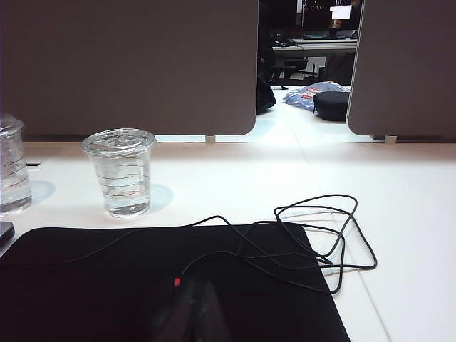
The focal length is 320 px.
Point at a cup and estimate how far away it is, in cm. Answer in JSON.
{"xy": [119, 152], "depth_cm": 40.1}
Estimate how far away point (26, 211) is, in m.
0.472
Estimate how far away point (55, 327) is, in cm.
28.6
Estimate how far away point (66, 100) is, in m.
0.695
